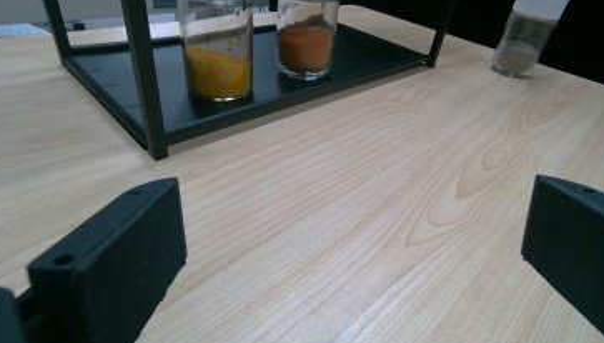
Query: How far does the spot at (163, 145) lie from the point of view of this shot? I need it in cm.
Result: 27.7 centimeters
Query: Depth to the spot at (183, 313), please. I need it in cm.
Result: 18.2 centimeters
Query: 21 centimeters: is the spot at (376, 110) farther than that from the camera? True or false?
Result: True
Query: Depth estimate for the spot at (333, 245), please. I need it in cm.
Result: 22.5 centimeters
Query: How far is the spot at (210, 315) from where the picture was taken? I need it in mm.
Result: 182 millimeters
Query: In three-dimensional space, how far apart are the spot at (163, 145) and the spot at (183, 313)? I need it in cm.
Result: 14.0 centimeters
